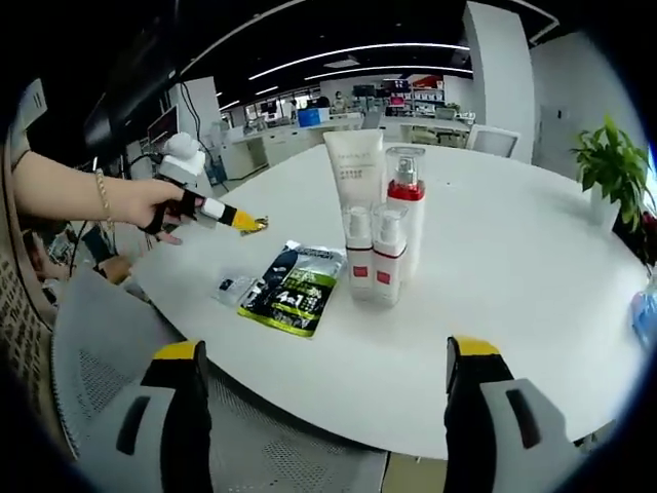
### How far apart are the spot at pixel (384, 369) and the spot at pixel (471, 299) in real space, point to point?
~14.3 cm

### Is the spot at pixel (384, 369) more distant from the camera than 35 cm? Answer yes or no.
no

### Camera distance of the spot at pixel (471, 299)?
~22.2 cm

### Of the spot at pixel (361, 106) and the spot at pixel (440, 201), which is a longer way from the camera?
the spot at pixel (361, 106)

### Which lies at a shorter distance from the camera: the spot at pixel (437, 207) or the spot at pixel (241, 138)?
the spot at pixel (437, 207)

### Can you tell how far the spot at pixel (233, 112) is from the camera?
~453.5 cm

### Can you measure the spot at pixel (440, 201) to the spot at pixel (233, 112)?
~600.2 cm

